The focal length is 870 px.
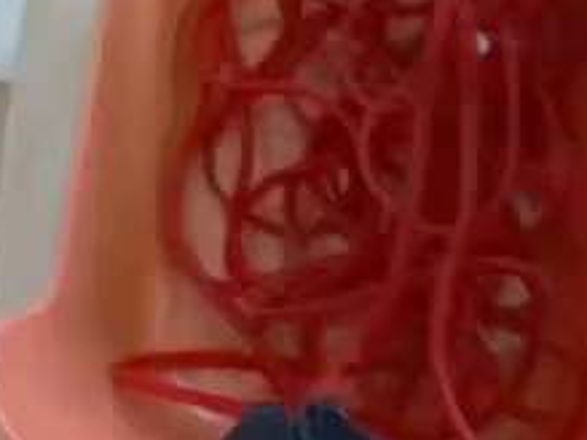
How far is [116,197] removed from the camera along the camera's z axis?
0.172 meters

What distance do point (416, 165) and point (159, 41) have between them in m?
0.060

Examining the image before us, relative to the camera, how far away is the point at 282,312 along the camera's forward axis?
0.594ft

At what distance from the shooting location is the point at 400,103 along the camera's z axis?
18.5 cm

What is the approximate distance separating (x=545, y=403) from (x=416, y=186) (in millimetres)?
49

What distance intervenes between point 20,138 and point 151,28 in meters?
0.047

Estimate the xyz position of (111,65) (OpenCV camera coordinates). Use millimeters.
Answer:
(-35, -29, 167)

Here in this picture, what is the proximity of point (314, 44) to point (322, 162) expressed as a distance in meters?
0.027

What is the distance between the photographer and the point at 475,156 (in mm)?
181

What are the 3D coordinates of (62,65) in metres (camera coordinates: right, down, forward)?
(-0.055, -0.037, 0.208)

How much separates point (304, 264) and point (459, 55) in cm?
5.3

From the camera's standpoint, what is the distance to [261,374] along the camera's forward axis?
181 mm

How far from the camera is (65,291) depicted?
156 mm

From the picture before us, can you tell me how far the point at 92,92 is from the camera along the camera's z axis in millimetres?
162

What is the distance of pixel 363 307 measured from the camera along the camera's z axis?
0.179 m

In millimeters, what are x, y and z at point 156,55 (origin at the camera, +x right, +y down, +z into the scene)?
(-29, -34, 185)

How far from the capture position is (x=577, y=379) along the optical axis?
0.534ft

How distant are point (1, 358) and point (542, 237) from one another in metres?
0.106
